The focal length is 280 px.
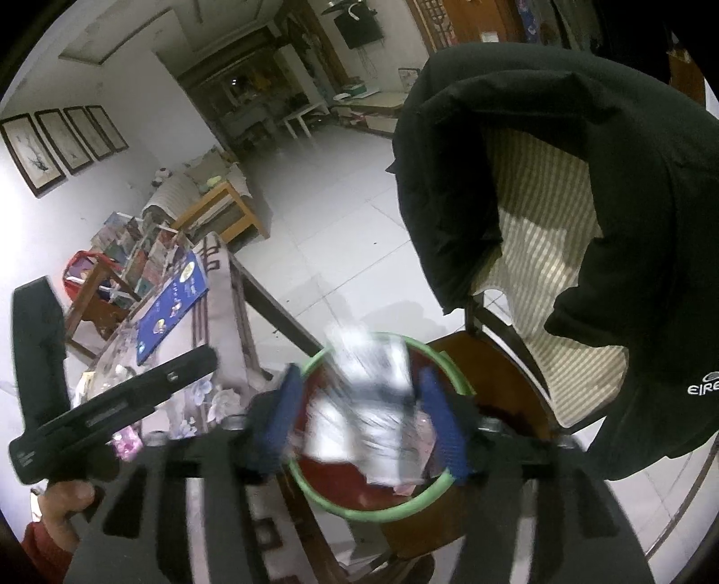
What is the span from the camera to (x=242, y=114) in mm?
4065

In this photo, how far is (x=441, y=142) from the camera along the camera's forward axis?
22.8 centimetres

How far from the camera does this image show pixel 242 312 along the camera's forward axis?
49.2 cm

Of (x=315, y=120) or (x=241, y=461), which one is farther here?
(x=315, y=120)

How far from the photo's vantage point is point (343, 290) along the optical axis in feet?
4.664

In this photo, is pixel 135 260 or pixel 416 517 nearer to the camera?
pixel 416 517

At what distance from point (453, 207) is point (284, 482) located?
1.243 feet

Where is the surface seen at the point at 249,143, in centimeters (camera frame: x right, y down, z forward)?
(-218.4, -316.3, 450.8)

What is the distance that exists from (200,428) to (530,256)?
1.617 feet

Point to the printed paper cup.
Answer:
(378,404)

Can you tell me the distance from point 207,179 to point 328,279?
241.3 centimetres

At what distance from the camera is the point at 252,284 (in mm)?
775

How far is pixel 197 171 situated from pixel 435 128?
3.530m

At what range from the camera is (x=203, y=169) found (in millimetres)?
2708

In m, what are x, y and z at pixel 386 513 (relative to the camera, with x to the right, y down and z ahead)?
(0.027, 0.216, 0.223)

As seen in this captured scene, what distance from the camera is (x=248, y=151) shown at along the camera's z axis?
4.616 m

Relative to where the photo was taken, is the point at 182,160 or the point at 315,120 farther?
the point at 315,120

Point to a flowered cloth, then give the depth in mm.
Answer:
[220,324], 421 mm

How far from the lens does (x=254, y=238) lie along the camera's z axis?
7.125ft
